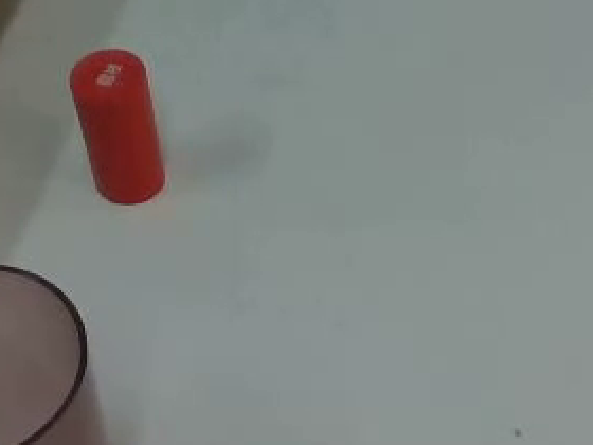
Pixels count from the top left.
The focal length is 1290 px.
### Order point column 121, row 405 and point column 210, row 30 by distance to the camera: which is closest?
Point column 121, row 405

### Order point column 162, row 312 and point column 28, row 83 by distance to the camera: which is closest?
Point column 162, row 312

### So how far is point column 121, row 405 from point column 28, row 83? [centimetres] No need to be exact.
About 18 cm

